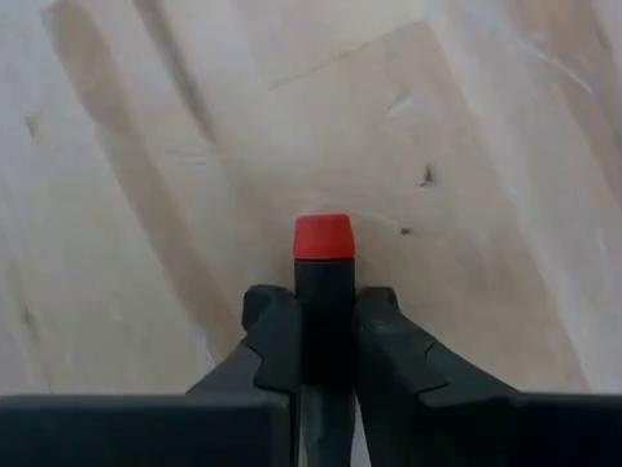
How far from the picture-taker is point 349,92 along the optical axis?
81 millimetres

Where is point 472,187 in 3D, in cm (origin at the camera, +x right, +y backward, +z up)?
(3.2, -8.5, 0.9)

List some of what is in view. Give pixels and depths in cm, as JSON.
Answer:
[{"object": "red-capped screwdriver", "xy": [325, 260], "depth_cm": 8.2}]

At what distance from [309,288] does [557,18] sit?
0.069 m

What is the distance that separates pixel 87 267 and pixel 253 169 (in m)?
0.039

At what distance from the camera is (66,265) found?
8.2 cm

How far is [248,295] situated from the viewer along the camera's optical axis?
0.084 metres

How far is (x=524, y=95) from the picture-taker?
8.3cm

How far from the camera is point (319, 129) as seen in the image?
3.19 inches

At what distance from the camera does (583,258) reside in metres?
0.088

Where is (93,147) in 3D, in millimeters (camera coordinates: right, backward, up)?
(-42, -79, 17)

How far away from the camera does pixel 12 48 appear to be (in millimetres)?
75

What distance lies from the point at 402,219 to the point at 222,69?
0.148 ft

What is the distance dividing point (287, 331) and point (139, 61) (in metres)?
0.057

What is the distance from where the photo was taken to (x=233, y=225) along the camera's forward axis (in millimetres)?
83
